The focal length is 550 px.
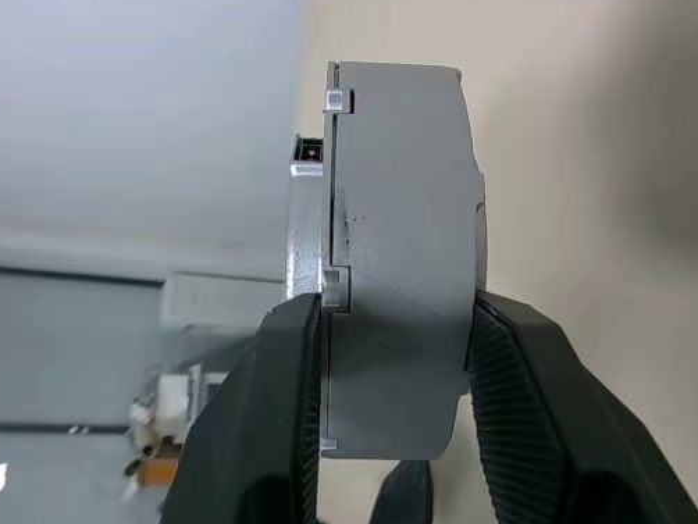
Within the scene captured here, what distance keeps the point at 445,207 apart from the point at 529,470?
4.3 centimetres

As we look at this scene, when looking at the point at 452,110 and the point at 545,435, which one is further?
the point at 452,110

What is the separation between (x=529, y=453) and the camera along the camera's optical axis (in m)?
0.07

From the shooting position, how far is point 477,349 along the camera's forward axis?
0.09m

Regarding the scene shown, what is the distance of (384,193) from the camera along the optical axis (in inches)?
3.69

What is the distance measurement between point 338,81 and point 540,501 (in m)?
0.08

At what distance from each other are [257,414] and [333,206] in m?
0.04

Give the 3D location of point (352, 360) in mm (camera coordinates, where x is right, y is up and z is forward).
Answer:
(1, -17, 93)

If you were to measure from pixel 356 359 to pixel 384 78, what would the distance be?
5.3 cm

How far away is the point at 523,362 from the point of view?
2.83 inches

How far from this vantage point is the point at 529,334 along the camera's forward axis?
0.08 m

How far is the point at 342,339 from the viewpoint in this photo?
0.09 m

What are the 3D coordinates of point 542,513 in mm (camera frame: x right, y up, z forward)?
(23, -30, 66)

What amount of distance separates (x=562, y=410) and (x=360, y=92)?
6.6 cm

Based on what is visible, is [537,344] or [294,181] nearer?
[537,344]

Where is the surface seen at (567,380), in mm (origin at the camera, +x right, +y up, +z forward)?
(27, -15, 69)

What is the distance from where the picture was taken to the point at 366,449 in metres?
0.10

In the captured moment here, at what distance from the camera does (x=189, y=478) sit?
60 mm

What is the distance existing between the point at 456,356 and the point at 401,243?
21 millimetres

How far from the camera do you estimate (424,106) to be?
10.1 cm
